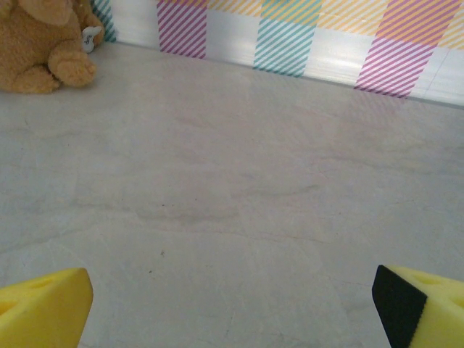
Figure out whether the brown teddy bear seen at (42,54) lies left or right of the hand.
My answer: left.
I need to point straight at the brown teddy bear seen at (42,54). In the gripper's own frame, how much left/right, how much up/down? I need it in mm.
Move 251 mm left and 50 mm up.
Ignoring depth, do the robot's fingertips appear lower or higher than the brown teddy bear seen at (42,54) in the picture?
The robot's fingertips are lower in the picture.
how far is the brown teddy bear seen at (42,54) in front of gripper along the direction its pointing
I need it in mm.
Approx. 338 mm.
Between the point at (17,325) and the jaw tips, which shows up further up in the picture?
The jaw tips are further up in the picture.
